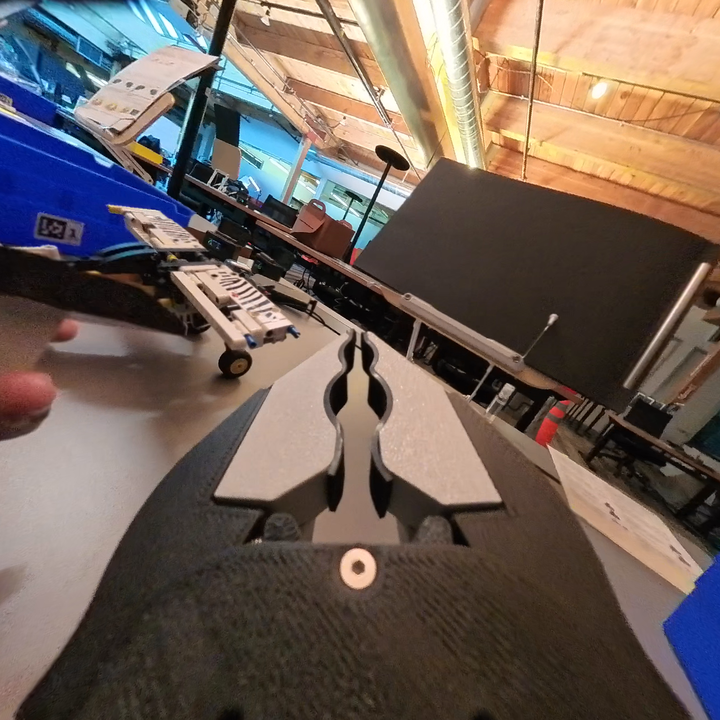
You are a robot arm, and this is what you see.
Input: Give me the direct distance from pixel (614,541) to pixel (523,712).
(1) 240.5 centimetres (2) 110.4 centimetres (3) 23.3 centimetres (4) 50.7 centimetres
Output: 4
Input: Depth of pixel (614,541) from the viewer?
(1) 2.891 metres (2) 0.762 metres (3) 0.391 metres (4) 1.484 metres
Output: 3
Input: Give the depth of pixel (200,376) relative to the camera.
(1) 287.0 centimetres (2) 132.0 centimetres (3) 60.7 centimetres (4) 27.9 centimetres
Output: 4
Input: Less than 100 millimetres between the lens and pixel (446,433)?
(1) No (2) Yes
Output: 2
